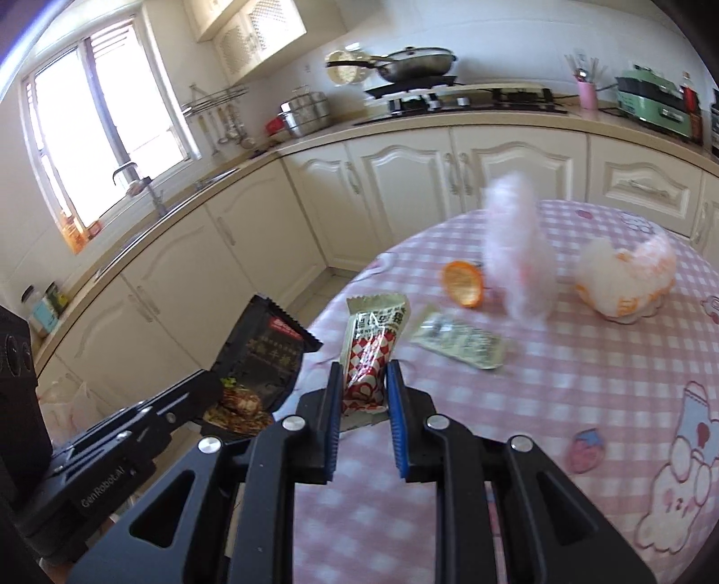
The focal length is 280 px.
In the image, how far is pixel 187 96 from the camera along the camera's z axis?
41.67 inches

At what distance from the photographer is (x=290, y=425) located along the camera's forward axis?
0.077 metres

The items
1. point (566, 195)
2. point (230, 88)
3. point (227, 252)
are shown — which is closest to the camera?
point (566, 195)

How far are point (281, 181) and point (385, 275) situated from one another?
43.76 inches

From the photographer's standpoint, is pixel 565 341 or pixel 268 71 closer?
pixel 565 341

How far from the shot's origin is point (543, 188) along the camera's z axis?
61.8 cm

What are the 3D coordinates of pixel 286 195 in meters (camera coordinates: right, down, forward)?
(-0.361, -0.504, 1.224)

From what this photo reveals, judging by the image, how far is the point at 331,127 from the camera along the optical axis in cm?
119.2

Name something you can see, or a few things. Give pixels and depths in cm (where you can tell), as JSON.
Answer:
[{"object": "orange peel", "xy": [463, 283], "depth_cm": 22.2}, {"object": "pale sachet", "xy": [459, 344], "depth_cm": 20.3}, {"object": "red-checked snack wrapper", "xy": [371, 346], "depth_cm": 12.8}, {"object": "pink fluffy wad", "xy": [512, 252], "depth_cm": 17.4}, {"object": "crumpled white-orange bag", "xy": [625, 279]}]

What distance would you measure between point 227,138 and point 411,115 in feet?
4.086

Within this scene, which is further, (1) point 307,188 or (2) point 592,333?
(1) point 307,188

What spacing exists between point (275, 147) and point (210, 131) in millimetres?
504

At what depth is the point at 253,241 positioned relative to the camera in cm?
114.5

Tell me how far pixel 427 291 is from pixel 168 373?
1.140 metres

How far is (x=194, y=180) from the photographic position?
1.306 m

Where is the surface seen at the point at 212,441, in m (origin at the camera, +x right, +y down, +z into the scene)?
(-0.044, 0.042, 0.065)

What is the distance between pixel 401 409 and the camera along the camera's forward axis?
87mm

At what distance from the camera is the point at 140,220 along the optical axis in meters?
1.105
